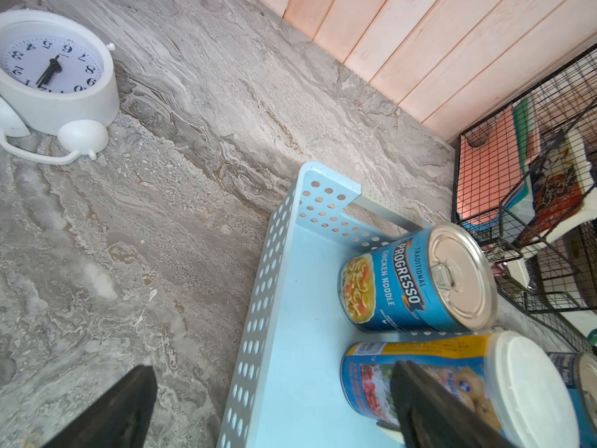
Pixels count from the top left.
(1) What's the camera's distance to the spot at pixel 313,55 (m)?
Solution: 0.430 metres.
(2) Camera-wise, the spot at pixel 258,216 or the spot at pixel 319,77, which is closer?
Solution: The spot at pixel 258,216.
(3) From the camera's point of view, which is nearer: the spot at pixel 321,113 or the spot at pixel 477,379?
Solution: The spot at pixel 477,379.
